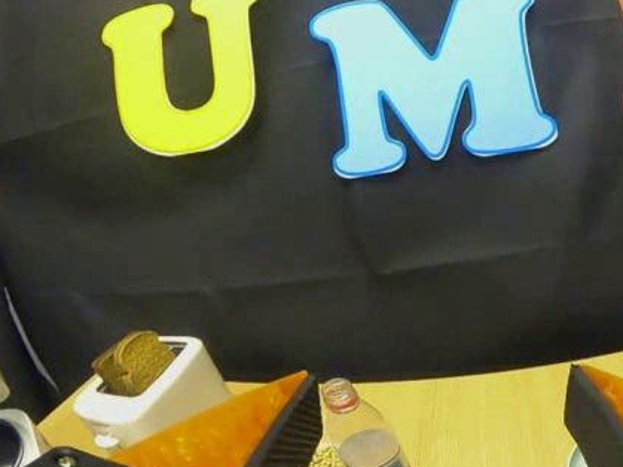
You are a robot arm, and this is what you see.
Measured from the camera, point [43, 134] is 35.7in away.
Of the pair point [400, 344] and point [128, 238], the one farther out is point [128, 238].
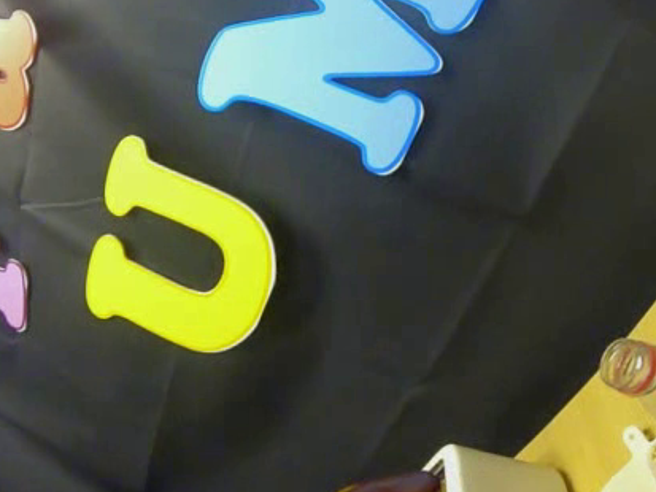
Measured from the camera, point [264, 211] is 27.8in away.
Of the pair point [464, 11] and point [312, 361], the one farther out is point [312, 361].
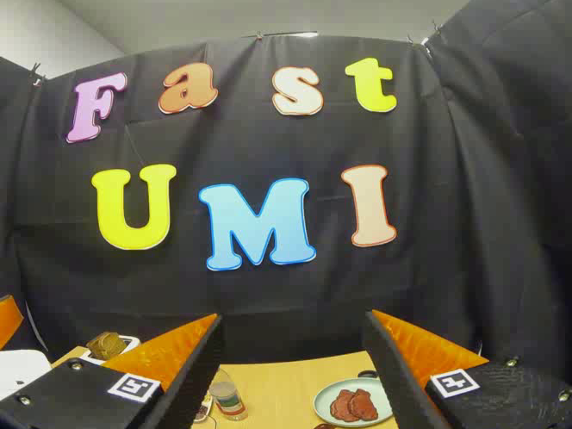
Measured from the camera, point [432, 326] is 33.6in away.
